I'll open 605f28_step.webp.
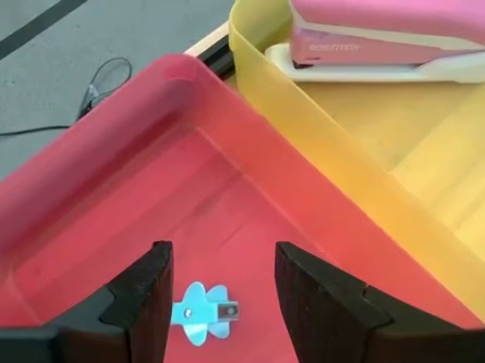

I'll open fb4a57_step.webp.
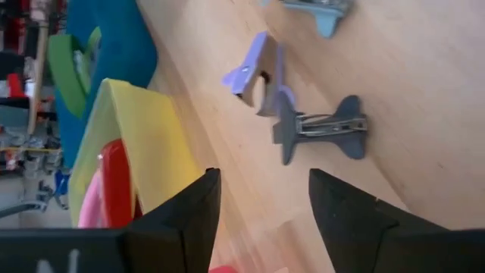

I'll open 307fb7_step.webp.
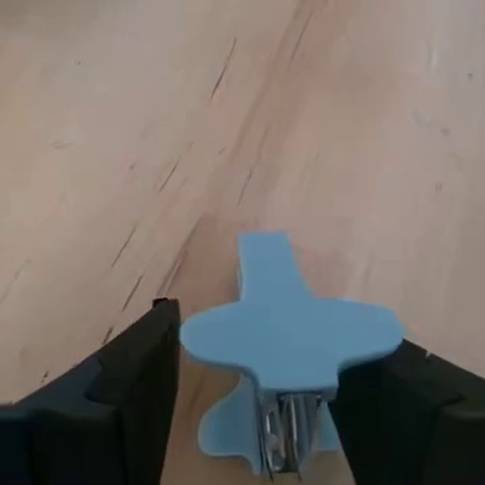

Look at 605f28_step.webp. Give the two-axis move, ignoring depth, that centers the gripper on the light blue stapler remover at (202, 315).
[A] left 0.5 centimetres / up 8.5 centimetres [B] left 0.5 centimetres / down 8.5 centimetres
B
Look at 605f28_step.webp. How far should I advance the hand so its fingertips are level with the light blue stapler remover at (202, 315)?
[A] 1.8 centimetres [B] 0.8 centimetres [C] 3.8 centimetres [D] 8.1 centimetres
D
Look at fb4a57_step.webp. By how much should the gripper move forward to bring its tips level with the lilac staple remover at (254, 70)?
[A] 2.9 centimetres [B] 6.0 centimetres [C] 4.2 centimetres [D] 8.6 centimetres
B
